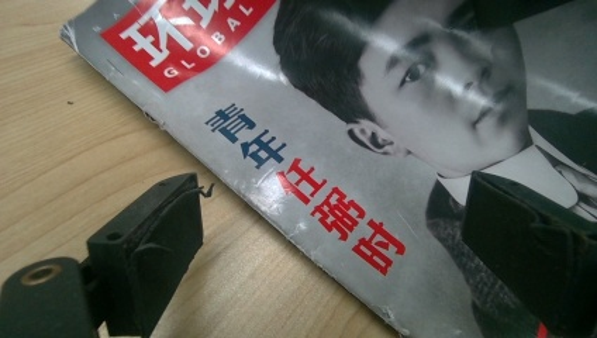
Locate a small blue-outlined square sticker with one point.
Not in this picture
What's the depth of the cover at (338, 141) in this frame in inches?
5.6 inches
